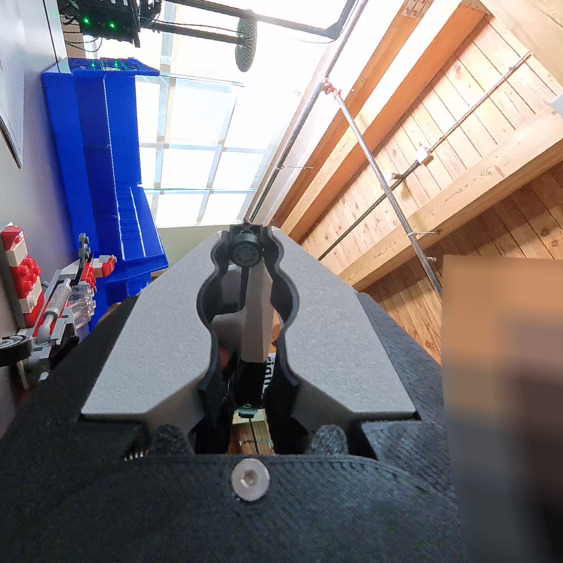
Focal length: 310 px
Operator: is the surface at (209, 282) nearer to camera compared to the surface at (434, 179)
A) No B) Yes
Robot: B)
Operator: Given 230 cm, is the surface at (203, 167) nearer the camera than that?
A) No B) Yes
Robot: A)
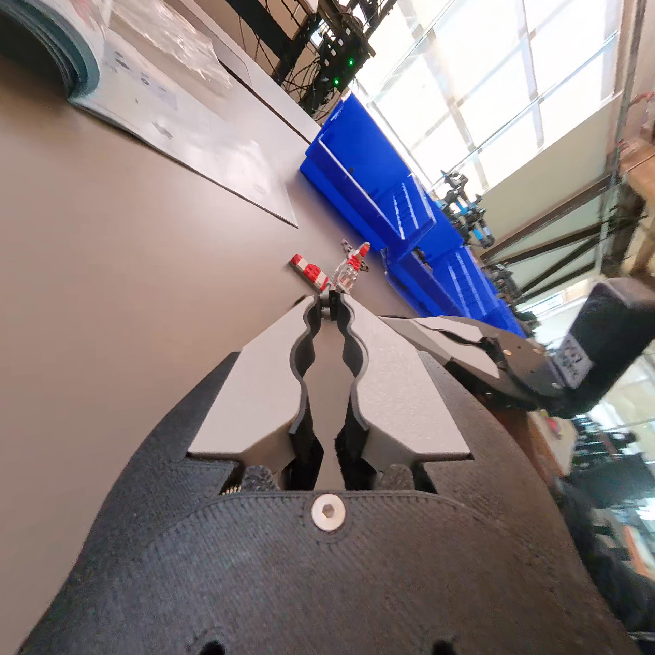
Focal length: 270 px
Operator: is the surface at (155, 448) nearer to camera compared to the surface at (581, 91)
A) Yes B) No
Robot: A)
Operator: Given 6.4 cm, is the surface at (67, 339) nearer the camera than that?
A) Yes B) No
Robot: B)
